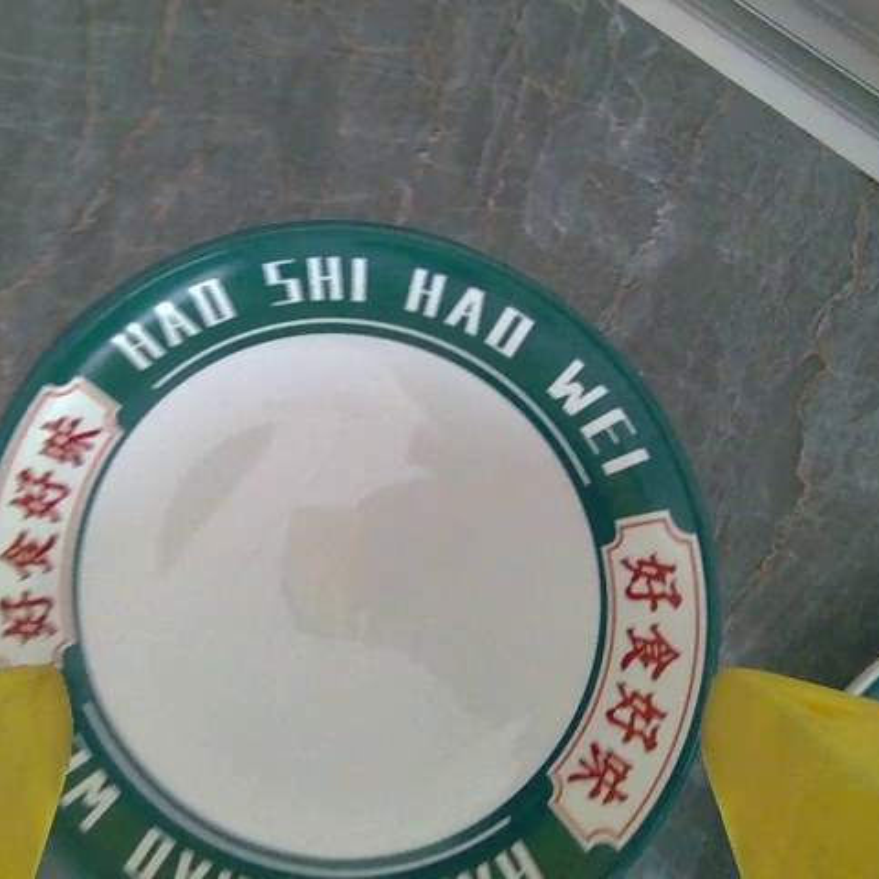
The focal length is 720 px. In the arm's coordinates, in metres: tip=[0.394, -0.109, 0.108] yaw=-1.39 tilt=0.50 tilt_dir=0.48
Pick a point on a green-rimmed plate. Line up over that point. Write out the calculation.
Green-rimmed plate: at (343, 568)
Where the gripper would land: (442, 584)
Gap right in the image ~ -0.025 m
Gap up in the image ~ 0.003 m
Image right, in the arm's axes = (cos(yaw), sin(yaw)) = (cos(-1.39), sin(-1.39)) = (0.180, -0.984)
Image up, in the arm's axes = (-sin(yaw), cos(yaw)) = (0.984, 0.180)
Move = gap right * image right + gap up * image up = -0.025 * (0.180, -0.984) + 0.003 * (0.984, 0.180) = (-0.002, 0.025) m
New position = tip + move = (0.394, -0.109) + (-0.002, 0.025) = (0.392, -0.084) m
Distance to move = sqrt((-0.002)**2 + 0.025**2) = 0.025 m
Already lined up (within 0.02 m)? 0.025 >= 0.02, so no
